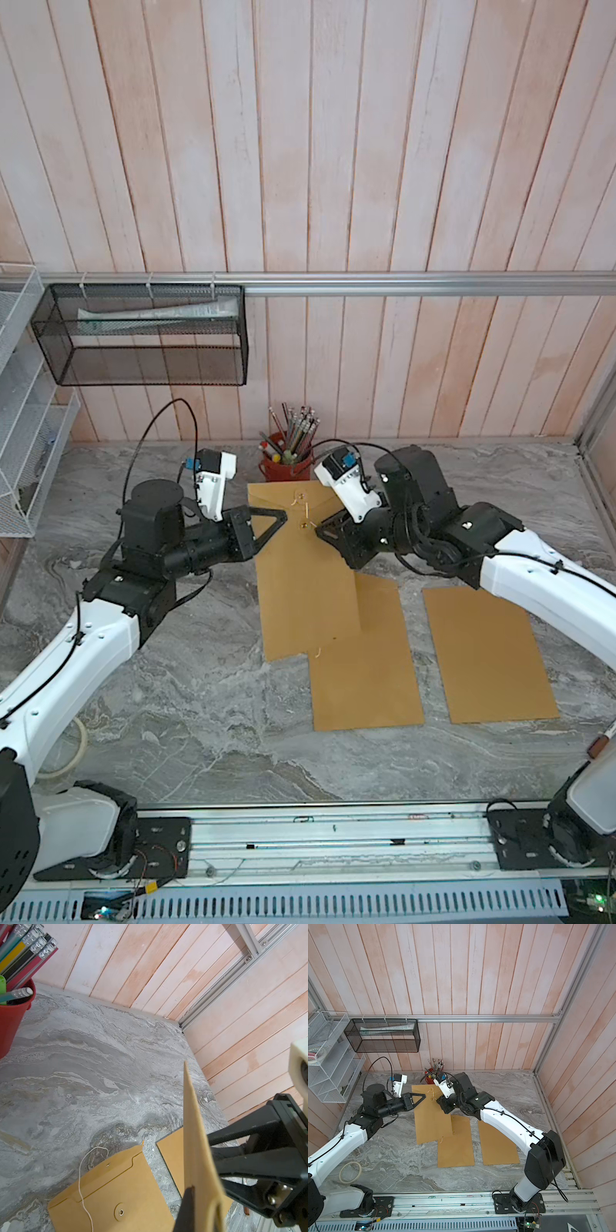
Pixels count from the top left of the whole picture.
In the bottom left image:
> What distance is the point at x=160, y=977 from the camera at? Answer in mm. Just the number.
619
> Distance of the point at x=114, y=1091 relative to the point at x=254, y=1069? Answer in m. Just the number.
0.534
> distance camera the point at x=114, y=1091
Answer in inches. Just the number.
17.5
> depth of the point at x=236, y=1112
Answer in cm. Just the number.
75.7
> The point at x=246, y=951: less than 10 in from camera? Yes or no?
no
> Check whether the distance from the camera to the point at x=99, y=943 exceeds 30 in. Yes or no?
no
